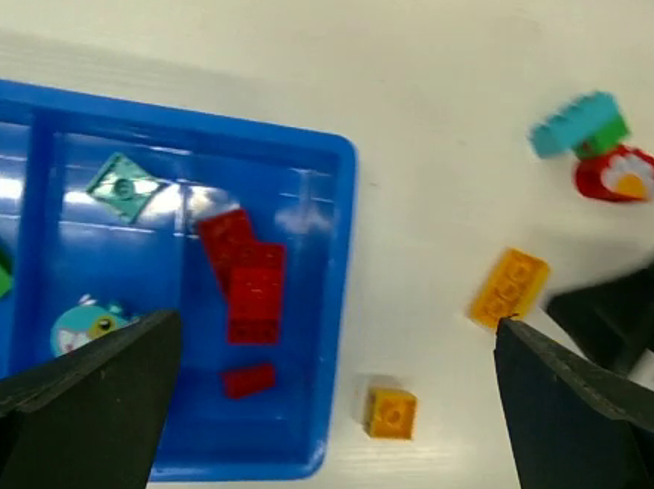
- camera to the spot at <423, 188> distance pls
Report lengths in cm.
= 43.5
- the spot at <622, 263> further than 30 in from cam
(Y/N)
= N
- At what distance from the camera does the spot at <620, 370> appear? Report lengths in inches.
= 12.0
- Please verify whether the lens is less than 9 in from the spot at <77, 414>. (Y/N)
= Y
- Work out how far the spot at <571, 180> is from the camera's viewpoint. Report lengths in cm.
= 46.8
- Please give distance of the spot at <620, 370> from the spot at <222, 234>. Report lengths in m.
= 0.247
